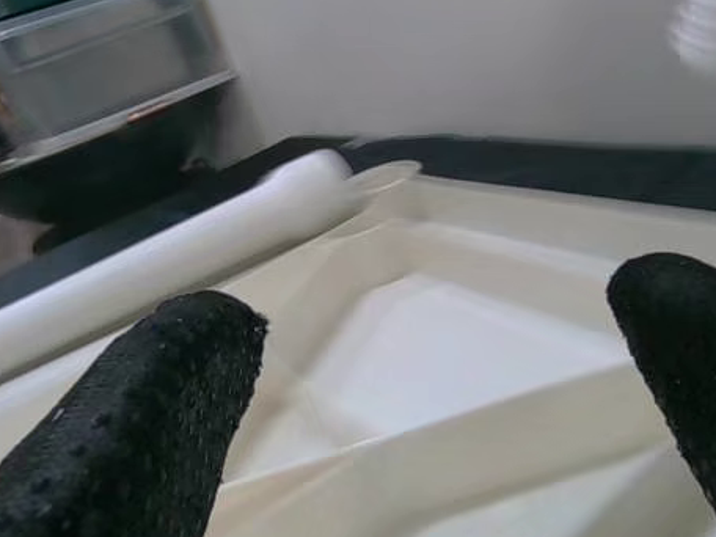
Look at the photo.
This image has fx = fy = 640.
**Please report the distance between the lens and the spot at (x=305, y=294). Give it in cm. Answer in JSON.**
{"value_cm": 34.6}

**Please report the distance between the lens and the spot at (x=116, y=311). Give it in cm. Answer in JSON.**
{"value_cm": 36.3}

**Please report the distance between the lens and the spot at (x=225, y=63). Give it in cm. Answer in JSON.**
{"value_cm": 86.8}

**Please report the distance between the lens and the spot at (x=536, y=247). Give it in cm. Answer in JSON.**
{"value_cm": 31.5}

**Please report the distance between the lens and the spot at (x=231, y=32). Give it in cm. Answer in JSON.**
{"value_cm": 83.6}

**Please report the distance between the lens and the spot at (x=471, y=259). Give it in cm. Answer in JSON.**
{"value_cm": 32.4}

